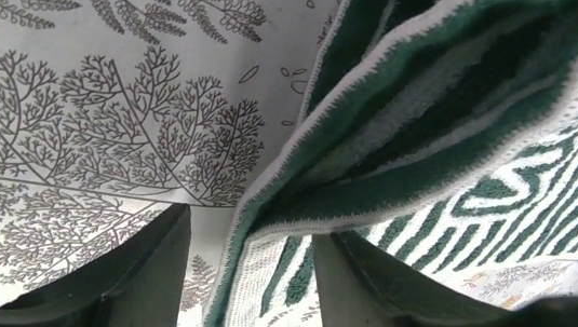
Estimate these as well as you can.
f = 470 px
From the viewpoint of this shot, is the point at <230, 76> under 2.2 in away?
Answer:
No
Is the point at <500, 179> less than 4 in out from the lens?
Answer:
No
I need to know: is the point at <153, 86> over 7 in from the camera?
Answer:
No
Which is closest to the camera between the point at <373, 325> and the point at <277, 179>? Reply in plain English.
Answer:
Looks like the point at <373, 325>.
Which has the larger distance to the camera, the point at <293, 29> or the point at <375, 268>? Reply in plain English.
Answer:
Probably the point at <293, 29>.
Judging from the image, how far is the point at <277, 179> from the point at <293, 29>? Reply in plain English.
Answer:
Approximately 1.7 in.
